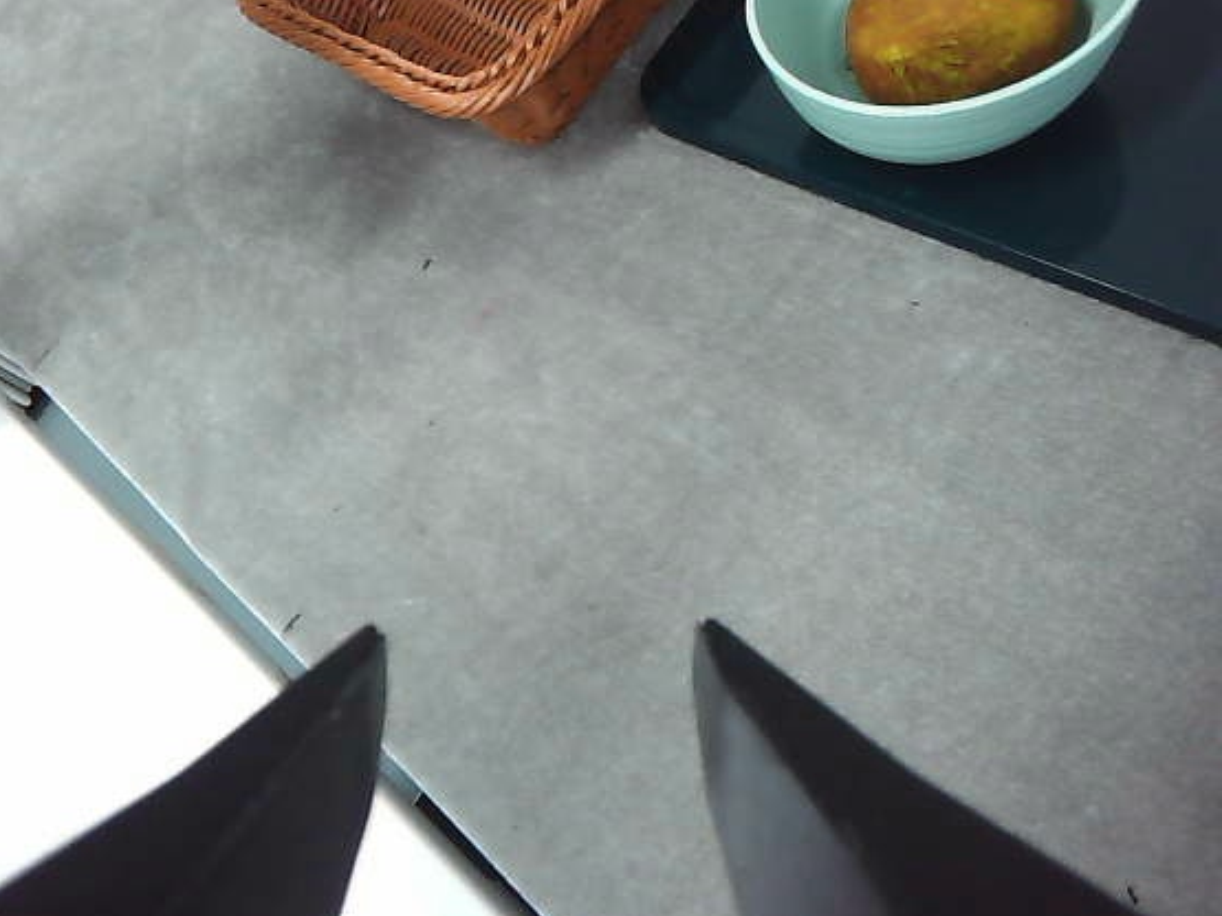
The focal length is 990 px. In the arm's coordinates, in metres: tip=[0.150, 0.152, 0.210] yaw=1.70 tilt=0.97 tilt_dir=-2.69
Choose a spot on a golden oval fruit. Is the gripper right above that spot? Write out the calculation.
Golden oval fruit: at (958, 14)
Where the gripper would land: (820, 847)
Offset right in the image ≈ 0.084 m
Offset up in the image ≈ 0.235 m
Image right, in the arm's axes = (cos(yaw), sin(yaw)) = (cos(1.70), sin(1.70)) = (-0.129, 0.992)
Image up, in the arm's axes = (-sin(yaw), cos(yaw)) = (-0.992, -0.129)
Move = offset right × image right + offset up × image up = 0.084 × (-0.129, 0.992) + 0.235 × (-0.992, -0.129) = (-0.244, 0.053) m
Goal = tip + move = (0.150, 0.152) + (-0.244, 0.053) = (-0.094, 0.205) m
Distance to move = √((-0.244)² + 0.053²) = 0.250 m
Lined up (within 0.02 m)? 0.250 ≥ 0.02, so no
